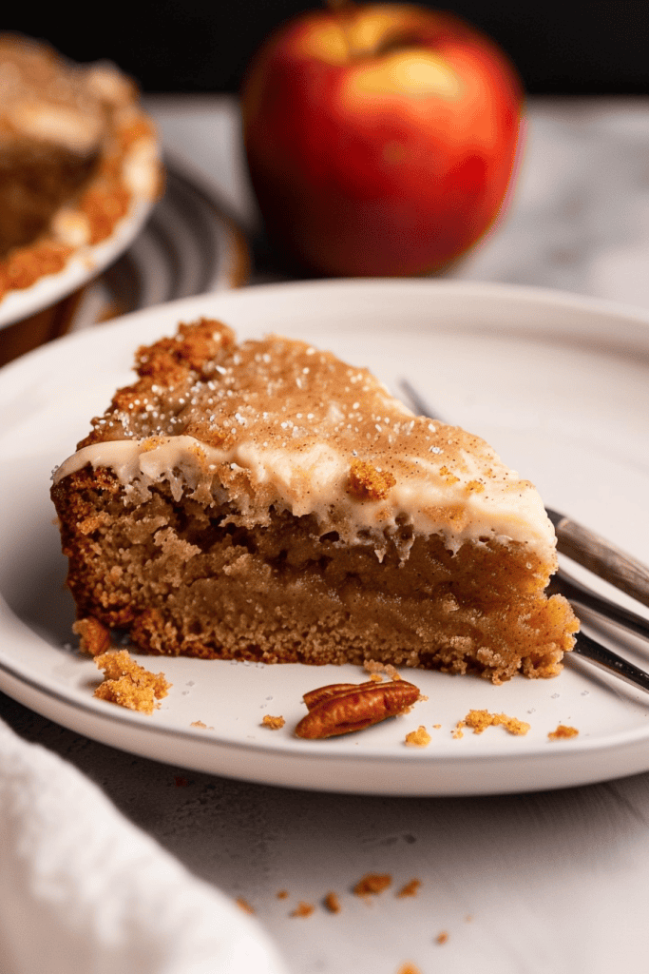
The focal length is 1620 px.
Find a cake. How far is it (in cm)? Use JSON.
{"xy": [300, 518], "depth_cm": 32.9}
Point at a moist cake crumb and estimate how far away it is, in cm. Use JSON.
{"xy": [129, 683], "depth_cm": 31.2}
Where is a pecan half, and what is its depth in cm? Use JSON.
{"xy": [353, 707], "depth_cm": 30.5}
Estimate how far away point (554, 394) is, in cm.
41.7
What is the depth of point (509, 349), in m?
0.43
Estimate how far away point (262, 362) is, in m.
0.36
